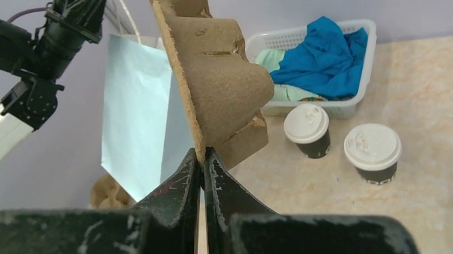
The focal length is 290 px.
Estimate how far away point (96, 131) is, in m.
1.03
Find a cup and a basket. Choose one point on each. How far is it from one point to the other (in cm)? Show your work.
Cup: at (305, 126), depth ≈ 58.9 cm
Basket: at (283, 38), depth ≈ 84.2 cm
Gap across the image ≈ 23.9 cm
Depth gap = 84.2 - 58.9 = 25.3 cm
Distance = √(gap across the image² + depth gap²) = √(23.9² + 25.3²) = 34.8 cm
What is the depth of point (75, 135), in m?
0.97
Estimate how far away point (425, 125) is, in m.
0.59
